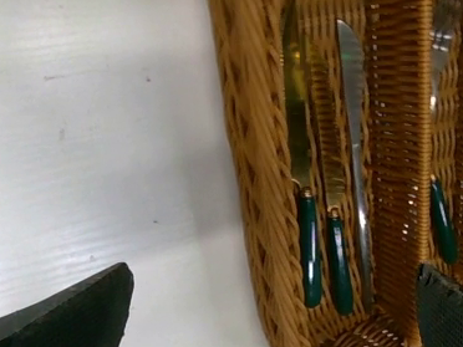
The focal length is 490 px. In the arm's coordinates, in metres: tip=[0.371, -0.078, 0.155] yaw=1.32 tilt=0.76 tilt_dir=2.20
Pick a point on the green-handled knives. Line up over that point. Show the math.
Green-handled knives: pixel (309, 251)
Where the gripper would land: (146, 177)
Error right in the picture ≈ 0.096 m
Error up in the picture ≈ -0.058 m
Picture right, in the arm's axes = (cos(yaw), sin(yaw)) = (cos(1.32), sin(1.32)) = (0.248, 0.969)
Picture up, in the arm's axes = (-sin(yaw), cos(yaw)) = (-0.969, 0.248)
Move = error right × picture right + error up × picture up = 0.096 × (0.248, 0.969) + (-0.058) × (-0.969, 0.248) = (0.080, 0.079) m
Target = tip + move = (0.371, -0.078) + (0.080, 0.079) = (0.451, 0.001) m
Length of the move = √(0.080² + 0.079²) = 0.112 m
Lined up before the move (within 0.02 m)? 0.112 ≥ 0.02, so no
